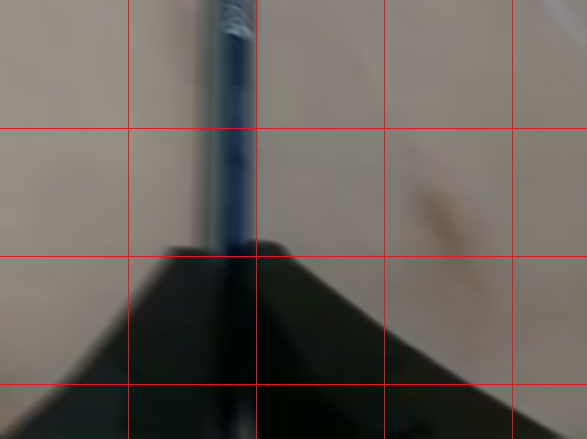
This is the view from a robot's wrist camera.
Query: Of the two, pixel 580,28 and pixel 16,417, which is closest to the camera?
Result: pixel 16,417
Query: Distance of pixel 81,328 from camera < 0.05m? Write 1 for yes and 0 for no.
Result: 0
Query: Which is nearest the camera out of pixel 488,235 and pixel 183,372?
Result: pixel 183,372
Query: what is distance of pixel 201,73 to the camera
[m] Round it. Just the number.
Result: 0.14
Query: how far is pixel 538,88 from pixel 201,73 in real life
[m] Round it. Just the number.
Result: 0.06
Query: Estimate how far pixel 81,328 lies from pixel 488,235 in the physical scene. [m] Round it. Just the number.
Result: 0.07
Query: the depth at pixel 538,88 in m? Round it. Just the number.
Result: 0.14
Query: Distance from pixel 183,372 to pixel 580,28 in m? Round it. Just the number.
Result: 0.10
